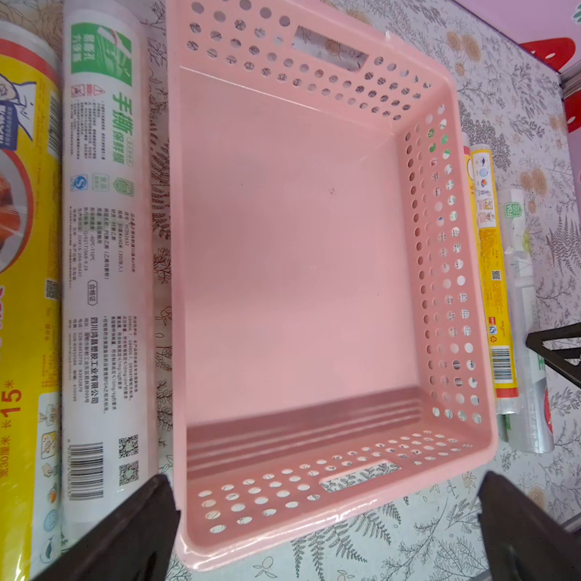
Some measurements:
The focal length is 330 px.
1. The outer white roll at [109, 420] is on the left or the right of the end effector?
left
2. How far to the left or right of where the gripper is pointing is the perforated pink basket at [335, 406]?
right 0.2 centimetres
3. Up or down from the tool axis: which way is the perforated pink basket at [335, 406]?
down
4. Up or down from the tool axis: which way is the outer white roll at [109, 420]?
down
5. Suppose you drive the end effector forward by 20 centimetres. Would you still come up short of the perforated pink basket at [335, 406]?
no
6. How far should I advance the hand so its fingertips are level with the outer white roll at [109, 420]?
7.0 centimetres
